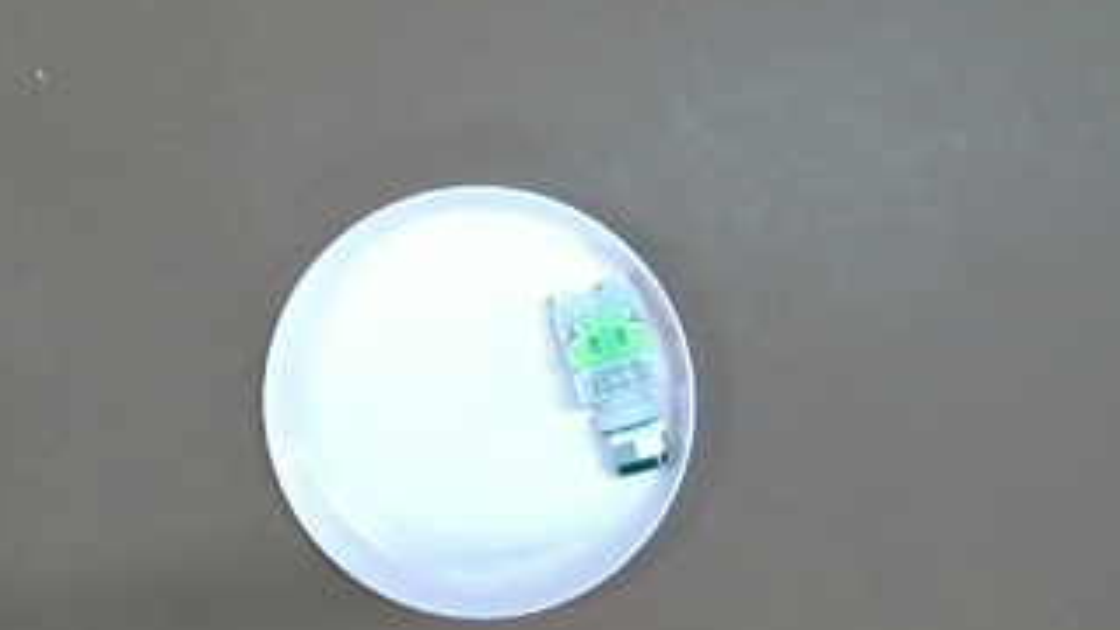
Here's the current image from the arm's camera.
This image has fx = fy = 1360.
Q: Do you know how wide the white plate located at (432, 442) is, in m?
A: 0.184 m
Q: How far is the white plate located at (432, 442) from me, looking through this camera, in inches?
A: 23.4 in
